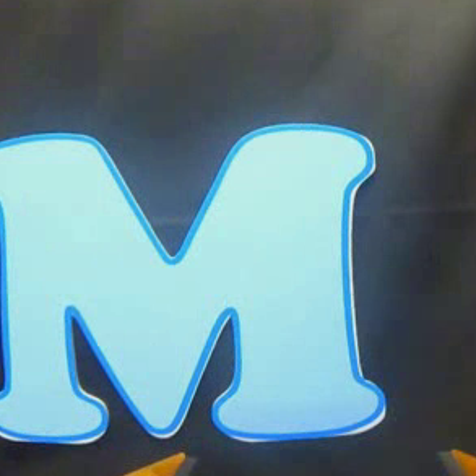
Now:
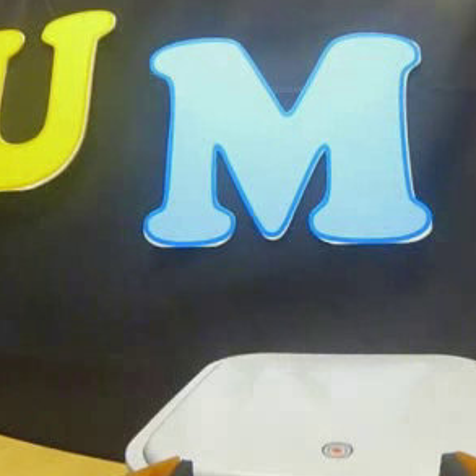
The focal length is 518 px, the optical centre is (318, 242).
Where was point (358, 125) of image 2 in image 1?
[279, 276]
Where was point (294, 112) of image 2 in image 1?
[184, 256]
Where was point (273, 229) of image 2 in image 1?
[162, 425]
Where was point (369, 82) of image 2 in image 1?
[297, 205]
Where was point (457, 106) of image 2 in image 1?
[423, 235]
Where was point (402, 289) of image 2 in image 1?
out of view
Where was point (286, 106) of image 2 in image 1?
[171, 246]
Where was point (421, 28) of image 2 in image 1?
[375, 113]
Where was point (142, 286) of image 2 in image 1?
out of view
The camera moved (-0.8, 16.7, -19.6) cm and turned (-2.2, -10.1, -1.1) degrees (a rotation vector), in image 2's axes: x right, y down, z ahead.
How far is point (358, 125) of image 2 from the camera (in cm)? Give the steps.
Match in image 1: (279, 276)
Lens distortion: too large to triangulate
Estimated depth ≈ 59.0 cm
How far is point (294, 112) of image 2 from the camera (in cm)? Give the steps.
Match in image 1: (184, 256)
Lens distortion: too large to triangulate
Estimated depth ≈ 59.3 cm
